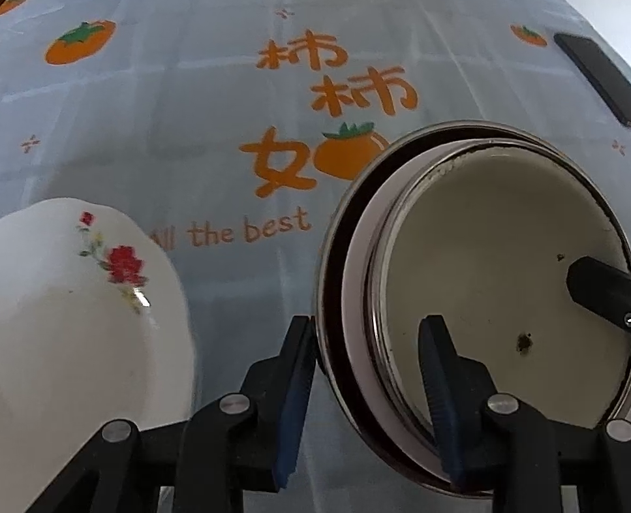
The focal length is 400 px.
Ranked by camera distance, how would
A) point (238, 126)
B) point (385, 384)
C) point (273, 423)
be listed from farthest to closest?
point (238, 126) > point (385, 384) > point (273, 423)

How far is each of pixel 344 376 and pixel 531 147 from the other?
0.316ft

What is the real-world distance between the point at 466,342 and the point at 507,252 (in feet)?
0.127

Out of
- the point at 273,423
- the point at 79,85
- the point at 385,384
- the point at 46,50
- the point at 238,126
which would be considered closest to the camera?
the point at 273,423

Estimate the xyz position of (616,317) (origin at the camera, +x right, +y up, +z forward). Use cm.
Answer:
(10.1, -2.3, 10.7)

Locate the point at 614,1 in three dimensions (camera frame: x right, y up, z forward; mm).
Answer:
(1421, 1227, 1241)

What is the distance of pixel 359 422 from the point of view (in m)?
0.097

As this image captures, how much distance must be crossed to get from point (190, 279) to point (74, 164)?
0.468 ft

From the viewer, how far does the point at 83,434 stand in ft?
0.557

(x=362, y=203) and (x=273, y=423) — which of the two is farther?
(x=362, y=203)

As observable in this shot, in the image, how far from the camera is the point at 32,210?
18.6cm

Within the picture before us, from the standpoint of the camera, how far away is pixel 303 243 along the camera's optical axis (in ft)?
0.757

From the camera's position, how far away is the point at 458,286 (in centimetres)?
14.6

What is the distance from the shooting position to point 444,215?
0.441 feet

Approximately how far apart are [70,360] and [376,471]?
0.170 metres

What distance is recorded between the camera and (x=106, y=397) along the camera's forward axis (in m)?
0.179

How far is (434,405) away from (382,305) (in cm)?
2.8

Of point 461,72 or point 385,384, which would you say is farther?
point 461,72

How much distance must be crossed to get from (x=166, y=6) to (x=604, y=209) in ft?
1.505

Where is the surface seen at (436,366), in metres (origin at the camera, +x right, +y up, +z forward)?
(0.029, -0.028, 0.094)

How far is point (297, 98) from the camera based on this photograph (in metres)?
0.291

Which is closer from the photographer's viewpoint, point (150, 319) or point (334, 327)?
point (334, 327)

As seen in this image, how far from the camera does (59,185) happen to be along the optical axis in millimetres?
248
